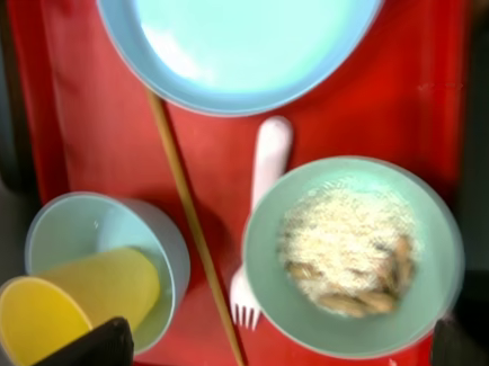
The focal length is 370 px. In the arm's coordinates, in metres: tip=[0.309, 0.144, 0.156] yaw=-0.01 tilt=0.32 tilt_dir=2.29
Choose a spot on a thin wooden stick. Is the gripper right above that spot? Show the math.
Thin wooden stick: pixel (160, 114)
Spot straight below the gripper: (331, 211)
Offset right in the image ≈ -0.124 m
Offset up in the image ≈ 0.063 m
Image right, in the arm's axes = (cos(yaw), sin(yaw)) = (cos(-0.01), sin(-0.01)) = (1.000, -0.010)
Image up, in the arm's axes = (-sin(yaw), cos(yaw)) = (0.010, 1.000)
Move = offset right * image right + offset up * image up = -0.124 * (1.000, -0.010) + 0.063 * (0.010, 1.000) = (-0.123, 0.064) m
Goal = tip + move = (0.309, 0.144) + (-0.123, 0.064) = (0.186, 0.208) m
Length of the move = sqrt((-0.123)^2 + 0.064^2) = 0.139 m
Lined up (within 0.02 m)? 0.139 >= 0.02, so no
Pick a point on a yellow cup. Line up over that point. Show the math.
Yellow cup: pixel (54, 304)
Spot straight below the gripper: (331, 211)
Offset right in the image ≈ -0.167 m
Offset up in the image ≈ -0.057 m
Image right, in the arm's axes = (cos(yaw), sin(yaw)) = (cos(-0.01), sin(-0.01)) = (1.000, -0.010)
Image up, in the arm's axes = (-sin(yaw), cos(yaw)) = (0.010, 1.000)
Move = offset right * image right + offset up * image up = -0.167 * (1.000, -0.010) + (-0.057) * (0.010, 1.000) = (-0.168, -0.055) m
Goal = tip + move = (0.309, 0.144) + (-0.168, -0.055) = (0.141, 0.089) m
Length of the move = sqrt((-0.168)^2 + (-0.055)^2) = 0.177 m
Lined up before the move (within 0.02 m)? 0.177 >= 0.02, so no
